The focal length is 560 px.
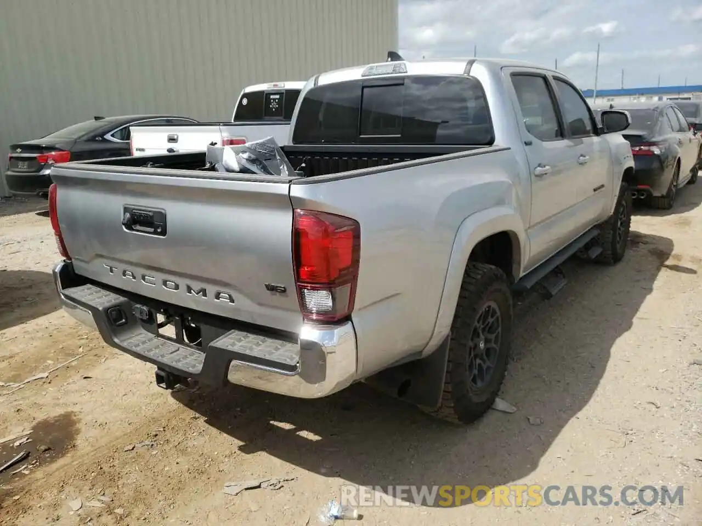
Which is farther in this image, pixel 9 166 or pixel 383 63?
pixel 9 166

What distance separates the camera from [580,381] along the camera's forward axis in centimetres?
361

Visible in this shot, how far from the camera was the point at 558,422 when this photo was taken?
3.17 metres

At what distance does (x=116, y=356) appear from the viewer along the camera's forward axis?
4.09 meters

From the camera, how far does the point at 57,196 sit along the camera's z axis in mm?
3072

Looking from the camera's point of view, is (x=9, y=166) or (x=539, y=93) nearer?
(x=539, y=93)

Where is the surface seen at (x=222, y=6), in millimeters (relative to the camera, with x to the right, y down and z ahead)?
(-3311, -6614, 14430)

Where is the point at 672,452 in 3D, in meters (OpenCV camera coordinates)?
(1.64, 0.97, 2.86)

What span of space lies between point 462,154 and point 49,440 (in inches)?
108

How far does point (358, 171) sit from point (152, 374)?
7.68 ft

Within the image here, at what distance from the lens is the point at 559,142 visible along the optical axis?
13.4 feet

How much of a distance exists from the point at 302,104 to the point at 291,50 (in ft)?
42.7

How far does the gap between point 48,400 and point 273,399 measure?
1.41m

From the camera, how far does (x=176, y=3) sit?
1346 centimetres

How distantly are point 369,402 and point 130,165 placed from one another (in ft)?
6.83

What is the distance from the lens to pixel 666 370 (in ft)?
12.2

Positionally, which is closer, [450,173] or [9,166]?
[450,173]

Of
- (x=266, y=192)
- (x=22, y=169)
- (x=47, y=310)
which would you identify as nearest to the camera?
(x=266, y=192)

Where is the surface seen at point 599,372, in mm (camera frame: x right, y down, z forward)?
(1652, 727, 3723)

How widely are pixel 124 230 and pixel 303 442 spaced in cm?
145

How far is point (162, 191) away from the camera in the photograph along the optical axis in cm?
250

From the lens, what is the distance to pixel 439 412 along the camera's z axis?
300cm

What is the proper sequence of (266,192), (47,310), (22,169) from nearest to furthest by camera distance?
1. (266,192)
2. (47,310)
3. (22,169)
